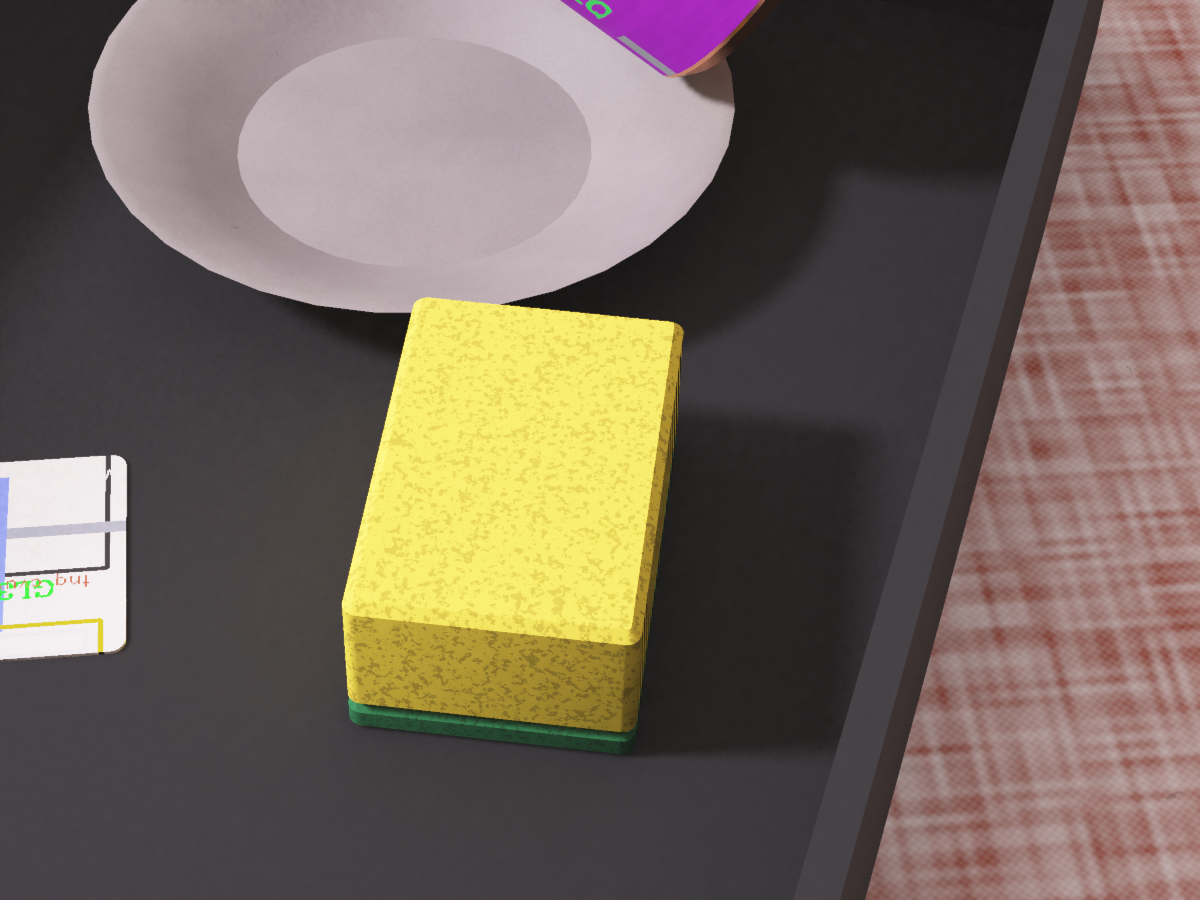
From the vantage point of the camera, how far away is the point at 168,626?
542mm

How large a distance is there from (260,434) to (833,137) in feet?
0.545

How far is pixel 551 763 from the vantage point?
521 mm

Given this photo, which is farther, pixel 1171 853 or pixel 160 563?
pixel 160 563

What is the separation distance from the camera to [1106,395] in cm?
59.9

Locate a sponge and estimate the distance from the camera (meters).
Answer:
[515, 527], 0.514 meters

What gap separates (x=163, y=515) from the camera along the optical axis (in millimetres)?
563

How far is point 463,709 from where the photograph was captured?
517 millimetres

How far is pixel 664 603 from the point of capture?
1.804 feet

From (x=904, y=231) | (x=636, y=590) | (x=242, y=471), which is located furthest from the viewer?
(x=904, y=231)

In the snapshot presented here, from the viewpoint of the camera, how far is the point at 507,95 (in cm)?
65.4

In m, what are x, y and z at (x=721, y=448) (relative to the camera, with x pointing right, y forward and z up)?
(0.026, 0.580, 0.000)

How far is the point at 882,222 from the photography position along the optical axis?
632 millimetres

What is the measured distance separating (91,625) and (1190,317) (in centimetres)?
25.9

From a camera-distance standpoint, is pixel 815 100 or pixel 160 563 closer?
pixel 160 563

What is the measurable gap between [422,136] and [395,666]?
176 mm

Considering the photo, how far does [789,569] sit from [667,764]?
0.187 ft

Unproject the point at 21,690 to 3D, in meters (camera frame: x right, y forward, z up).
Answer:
(-0.114, 0.530, -0.048)
